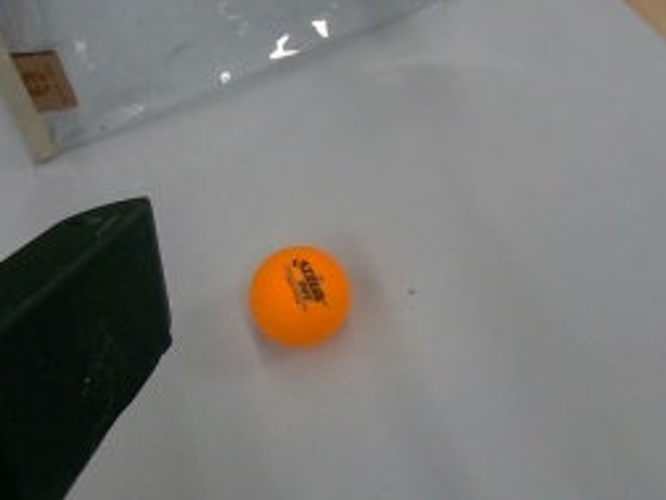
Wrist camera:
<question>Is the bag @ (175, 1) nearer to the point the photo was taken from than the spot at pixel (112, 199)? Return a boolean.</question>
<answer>false</answer>
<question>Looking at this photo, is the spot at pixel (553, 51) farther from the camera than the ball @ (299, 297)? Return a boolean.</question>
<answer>true</answer>
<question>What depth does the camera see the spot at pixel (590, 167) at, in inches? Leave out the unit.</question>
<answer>10.7</answer>
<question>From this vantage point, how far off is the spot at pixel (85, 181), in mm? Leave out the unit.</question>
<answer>295</answer>
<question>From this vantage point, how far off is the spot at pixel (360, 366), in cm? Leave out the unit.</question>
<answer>24.0</answer>
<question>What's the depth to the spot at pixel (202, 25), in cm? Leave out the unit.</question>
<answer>33.9</answer>
